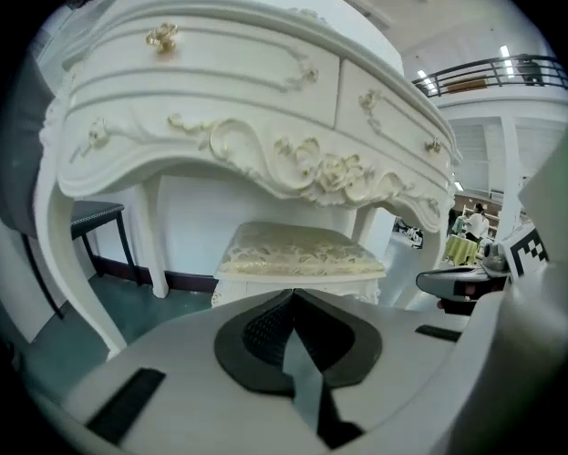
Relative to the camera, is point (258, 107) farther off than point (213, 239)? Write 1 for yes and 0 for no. 0
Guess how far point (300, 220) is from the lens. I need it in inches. 24.3 in
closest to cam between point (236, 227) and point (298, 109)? point (298, 109)
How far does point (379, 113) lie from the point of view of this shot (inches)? 5.2 in
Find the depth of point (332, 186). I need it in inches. 5.6 in
